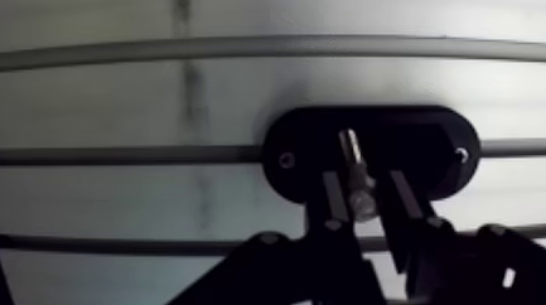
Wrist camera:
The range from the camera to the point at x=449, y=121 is 8.4in.
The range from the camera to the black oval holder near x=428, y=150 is 8.4in.
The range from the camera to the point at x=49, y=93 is 8.5in.
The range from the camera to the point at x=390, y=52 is 8.6in.
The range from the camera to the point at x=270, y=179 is 8.6in.
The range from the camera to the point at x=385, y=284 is 9.8in.
